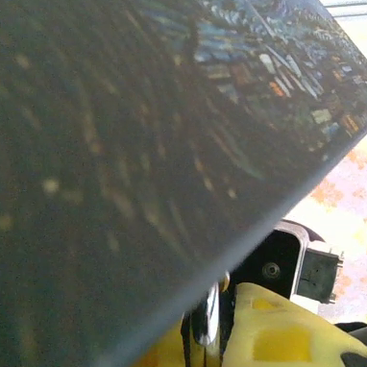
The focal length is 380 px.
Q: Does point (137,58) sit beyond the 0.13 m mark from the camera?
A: No
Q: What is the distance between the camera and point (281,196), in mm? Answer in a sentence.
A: Point (281,196) sits 69 mm from the camera.
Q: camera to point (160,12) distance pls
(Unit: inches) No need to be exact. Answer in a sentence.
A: From the viewpoint of this photo, point (160,12) is 3 in away.
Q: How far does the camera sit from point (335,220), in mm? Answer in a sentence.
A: Point (335,220) sits 628 mm from the camera.
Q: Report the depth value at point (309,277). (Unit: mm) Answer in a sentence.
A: Point (309,277) has a depth from the camera of 179 mm.
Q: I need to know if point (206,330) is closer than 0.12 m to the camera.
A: Yes
